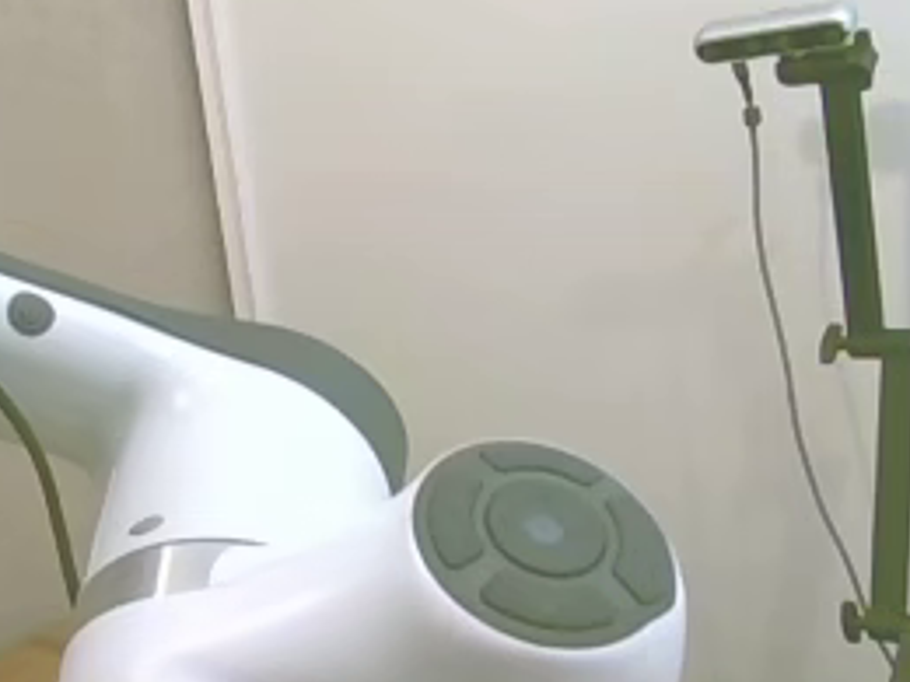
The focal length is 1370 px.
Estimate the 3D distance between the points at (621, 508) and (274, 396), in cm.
12.2
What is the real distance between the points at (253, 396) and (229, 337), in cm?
2.7
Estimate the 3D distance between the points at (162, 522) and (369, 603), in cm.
7.7
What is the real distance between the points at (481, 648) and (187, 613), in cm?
8.2
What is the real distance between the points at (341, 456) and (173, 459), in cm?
5.2
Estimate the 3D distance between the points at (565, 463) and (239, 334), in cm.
12.9
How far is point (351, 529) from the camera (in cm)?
36.3
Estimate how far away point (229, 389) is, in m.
0.429
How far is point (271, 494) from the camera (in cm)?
40.1
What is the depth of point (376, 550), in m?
0.354
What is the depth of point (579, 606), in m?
0.335
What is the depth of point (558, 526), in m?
0.351
